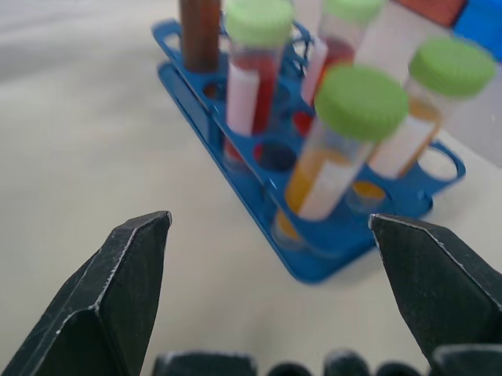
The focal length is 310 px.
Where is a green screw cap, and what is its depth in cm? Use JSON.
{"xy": [255, 23], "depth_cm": 14.1}
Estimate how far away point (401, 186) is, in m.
0.181
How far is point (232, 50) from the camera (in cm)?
15.8
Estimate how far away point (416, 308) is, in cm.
7.8
